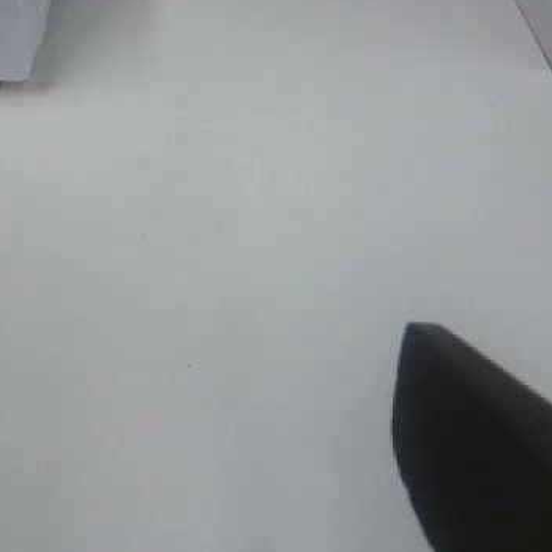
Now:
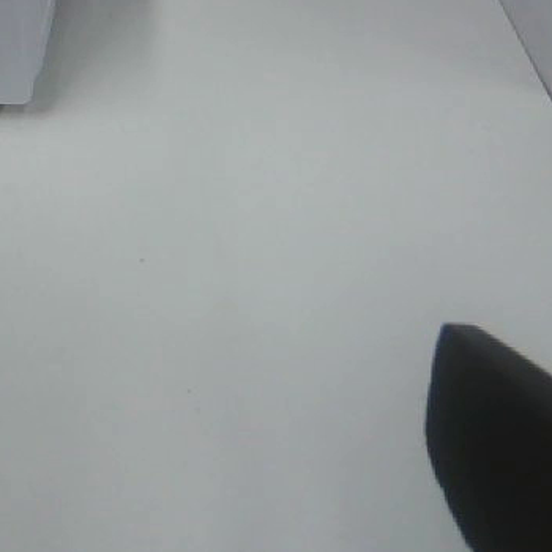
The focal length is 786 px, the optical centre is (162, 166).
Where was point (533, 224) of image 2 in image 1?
[535, 200]
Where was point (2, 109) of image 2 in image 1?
[1, 85]
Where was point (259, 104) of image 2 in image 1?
[260, 81]
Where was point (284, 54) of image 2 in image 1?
[285, 31]
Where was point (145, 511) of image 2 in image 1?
[144, 482]
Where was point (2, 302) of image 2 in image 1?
[1, 276]
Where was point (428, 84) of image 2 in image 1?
[430, 60]
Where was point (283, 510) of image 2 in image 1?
[281, 480]
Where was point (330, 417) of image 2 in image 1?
[329, 389]
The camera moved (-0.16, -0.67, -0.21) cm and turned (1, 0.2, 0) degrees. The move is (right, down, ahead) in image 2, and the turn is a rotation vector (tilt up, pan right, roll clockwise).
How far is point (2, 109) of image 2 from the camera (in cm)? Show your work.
Same point in image 1: (1, 85)
Lens distortion: small
Corrected for the turn = (1, 85) rotated by (-1, -0.2, 0) degrees = (-2, 99)
Parallax in y = 99 - 109 = -10 px
Pixels from centre = 99 - 166 = -67 px
Depth = (focal length × move down - pixels from centre × move ahead) / parallax = (786 × (-0.67) - (-67) × (-0.21)) / (-10) = (-526.62 - 14.07) / (-10) = -540.69 / (-10) = 54.1 cm
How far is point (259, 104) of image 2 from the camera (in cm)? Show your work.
Same point in image 1: (260, 81)
Lens distortion: small
Corrected for the turn = (260, 81) rotated by (-1, -0.2, 0) degrees = (257, 95)
Parallax in y = 95 - 104 = -9 px, too small to triangulate
Depth ≈ 55.3 cm
